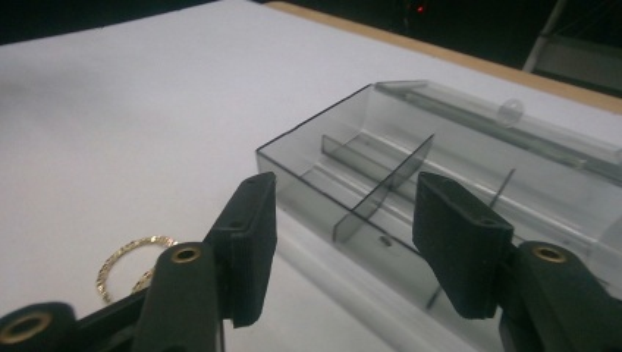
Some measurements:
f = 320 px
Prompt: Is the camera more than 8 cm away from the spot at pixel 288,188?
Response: Yes

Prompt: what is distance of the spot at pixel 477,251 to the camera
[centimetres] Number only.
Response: 7.0

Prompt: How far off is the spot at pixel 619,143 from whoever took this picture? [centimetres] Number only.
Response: 28.6

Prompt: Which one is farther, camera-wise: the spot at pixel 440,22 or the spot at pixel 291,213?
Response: spot at pixel 440,22

